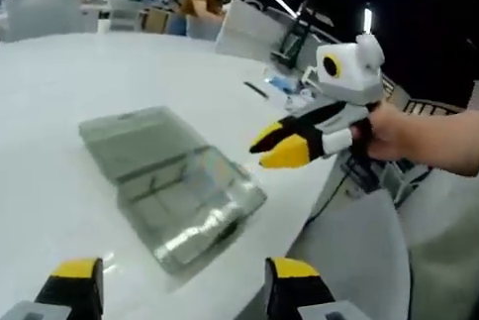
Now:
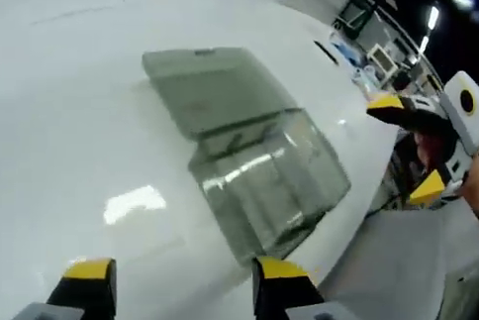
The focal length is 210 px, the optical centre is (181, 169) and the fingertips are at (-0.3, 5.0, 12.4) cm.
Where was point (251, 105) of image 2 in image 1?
[164, 151]
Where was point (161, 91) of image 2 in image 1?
[93, 152]
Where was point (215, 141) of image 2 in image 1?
[133, 184]
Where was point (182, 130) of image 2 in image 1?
[108, 180]
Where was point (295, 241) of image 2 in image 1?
[215, 253]
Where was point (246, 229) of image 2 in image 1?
[171, 249]
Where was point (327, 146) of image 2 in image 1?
[237, 170]
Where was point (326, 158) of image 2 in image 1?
[239, 180]
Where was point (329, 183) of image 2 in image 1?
[243, 201]
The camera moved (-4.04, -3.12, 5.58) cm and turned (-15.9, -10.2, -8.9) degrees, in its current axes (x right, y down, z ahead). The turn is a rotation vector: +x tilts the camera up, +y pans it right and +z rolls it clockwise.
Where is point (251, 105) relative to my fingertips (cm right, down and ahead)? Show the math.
Match in image 1: (164, 151)
Lens distortion: too large to triangulate
Depth by eye ≈ 23.0 cm
Right of the camera ≈ 8.3 cm
Down from the camera ≈ -7.5 cm
Offset = (right, down, depth) - fingertips = (8.3, -7.5, 23.0) - (-0.3, 5.0, 12.4) = (8.6, -12.5, 10.6) cm
Would closing now pinch that exact spot? no
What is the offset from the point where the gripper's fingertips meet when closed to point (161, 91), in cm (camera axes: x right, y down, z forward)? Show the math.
Match in image 1: (93, 152)
Lens distortion: too large to triangulate
Depth by eye ≈ 18.7 cm
Right of the camera ≈ -1.9 cm
Down from the camera ≈ -7.2 cm
Offset = (right, down, depth) - fingertips = (-1.9, -7.2, 18.7) - (-0.3, 5.0, 12.4) = (-1.6, -12.2, 6.3) cm
Would closing now pinch that exact spot? no
